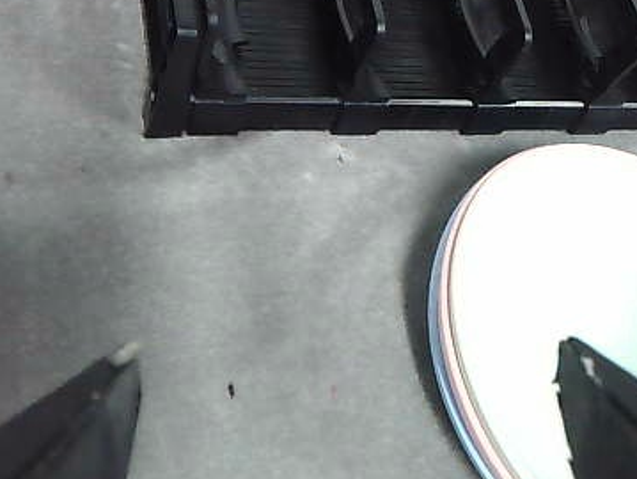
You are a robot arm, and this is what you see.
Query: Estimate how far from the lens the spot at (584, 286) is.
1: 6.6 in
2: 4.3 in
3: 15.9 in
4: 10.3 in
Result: 3
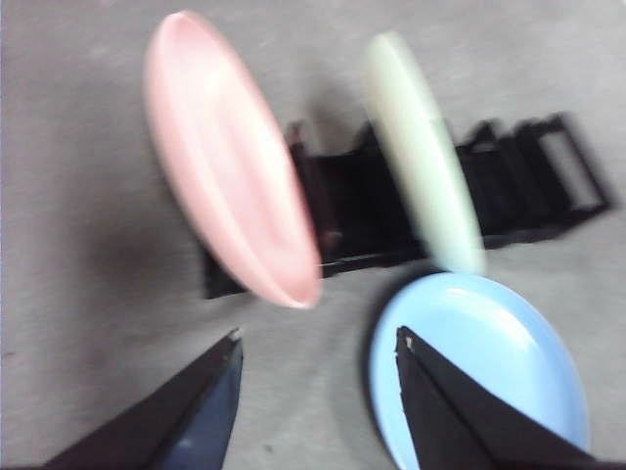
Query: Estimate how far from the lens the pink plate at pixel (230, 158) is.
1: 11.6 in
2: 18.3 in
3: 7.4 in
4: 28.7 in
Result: 1
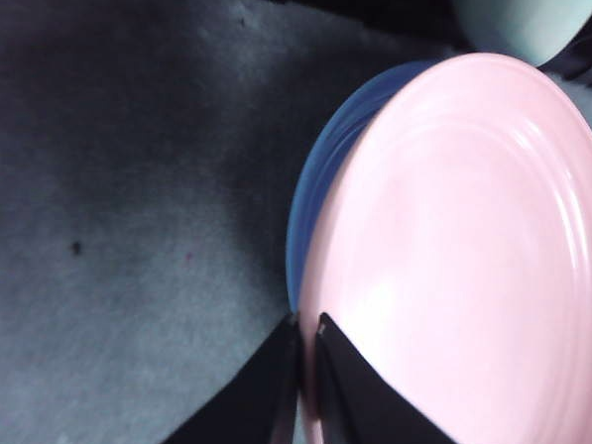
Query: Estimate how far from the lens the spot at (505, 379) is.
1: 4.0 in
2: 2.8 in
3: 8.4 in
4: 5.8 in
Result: 3
